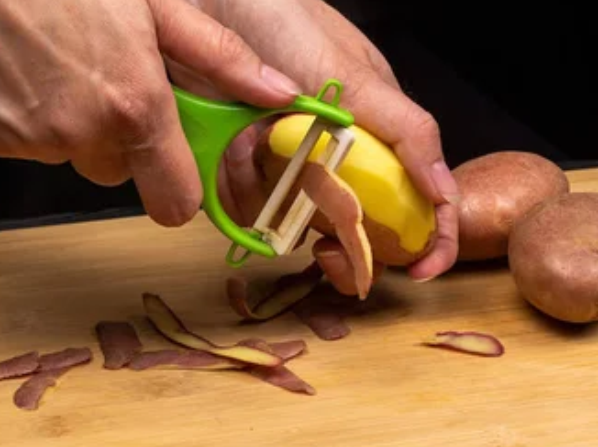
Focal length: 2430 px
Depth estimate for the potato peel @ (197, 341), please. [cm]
119.8 cm
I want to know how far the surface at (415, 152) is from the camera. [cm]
120.4 cm
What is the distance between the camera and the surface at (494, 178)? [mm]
1292 mm
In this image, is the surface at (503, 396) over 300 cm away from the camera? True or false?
false
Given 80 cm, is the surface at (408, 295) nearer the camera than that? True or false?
false
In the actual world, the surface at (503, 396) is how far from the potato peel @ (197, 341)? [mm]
156 mm
